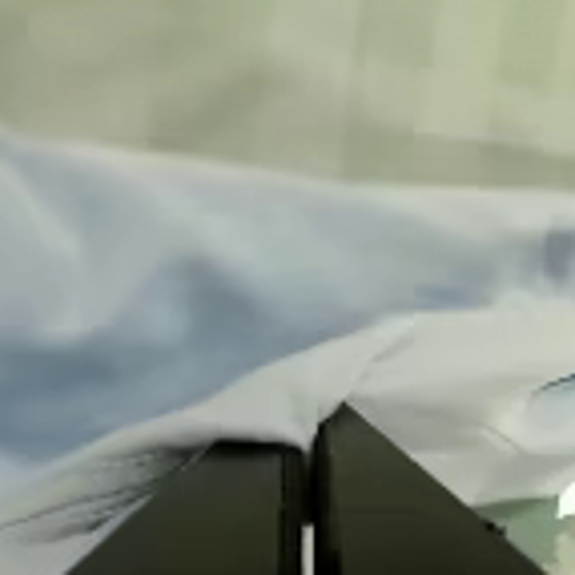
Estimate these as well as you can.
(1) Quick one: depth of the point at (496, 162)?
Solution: approximately 15.0 inches
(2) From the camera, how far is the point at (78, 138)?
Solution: approximately 10.1 inches
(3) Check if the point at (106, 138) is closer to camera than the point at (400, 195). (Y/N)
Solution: Y
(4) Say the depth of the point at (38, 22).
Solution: approximately 9.6 inches
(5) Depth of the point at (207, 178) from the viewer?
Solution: approximately 11.3 inches
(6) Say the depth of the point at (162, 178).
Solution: approximately 10.8 inches
